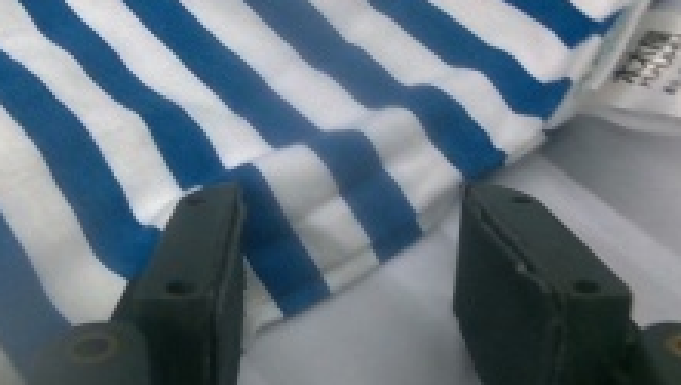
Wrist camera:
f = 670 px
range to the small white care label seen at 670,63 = 11.4 cm
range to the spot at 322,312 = 9.8 cm
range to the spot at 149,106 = 11.8 cm
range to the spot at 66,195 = 10.3 cm
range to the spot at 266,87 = 11.9 cm
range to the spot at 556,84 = 10.7 cm
